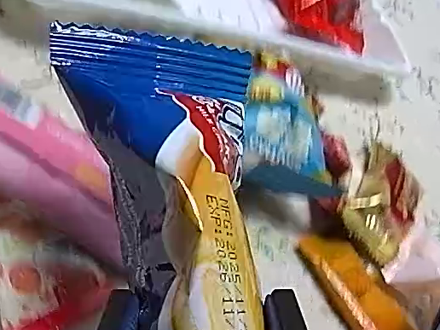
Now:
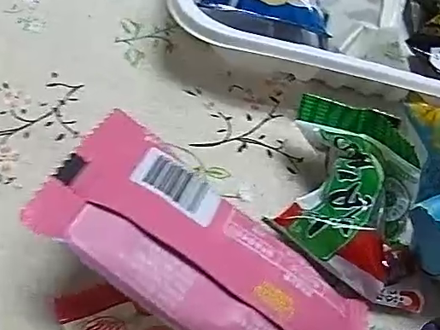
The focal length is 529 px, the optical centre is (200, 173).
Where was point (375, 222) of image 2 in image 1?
hidden
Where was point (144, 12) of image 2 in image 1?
out of view
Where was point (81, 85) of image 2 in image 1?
out of view
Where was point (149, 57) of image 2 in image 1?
out of view
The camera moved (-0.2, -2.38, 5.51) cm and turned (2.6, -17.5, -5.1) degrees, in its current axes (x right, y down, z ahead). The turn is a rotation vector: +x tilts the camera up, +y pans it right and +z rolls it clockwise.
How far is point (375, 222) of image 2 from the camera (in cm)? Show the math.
Match in image 1: hidden, so can't triangulate
Depth ~ 16.9 cm
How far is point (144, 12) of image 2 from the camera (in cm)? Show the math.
Match in image 1: out of view, so can't triangulate
Depth ~ 23.6 cm
